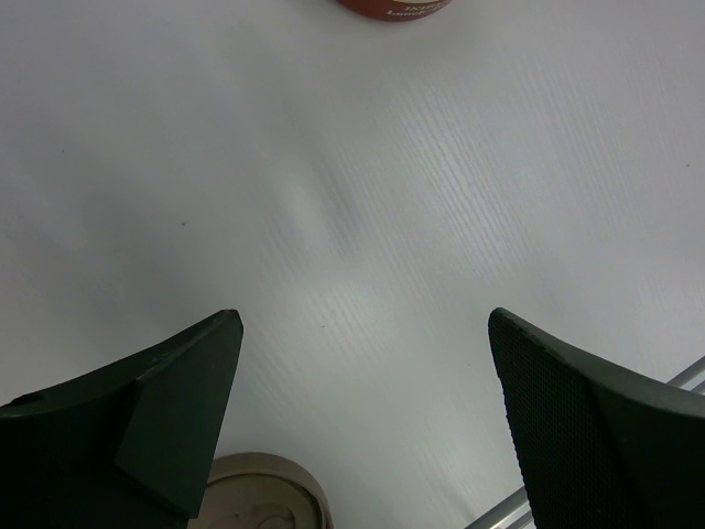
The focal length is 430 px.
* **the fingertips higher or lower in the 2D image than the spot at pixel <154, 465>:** higher
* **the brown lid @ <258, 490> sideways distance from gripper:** 0.065m left
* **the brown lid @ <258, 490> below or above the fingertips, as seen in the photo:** below
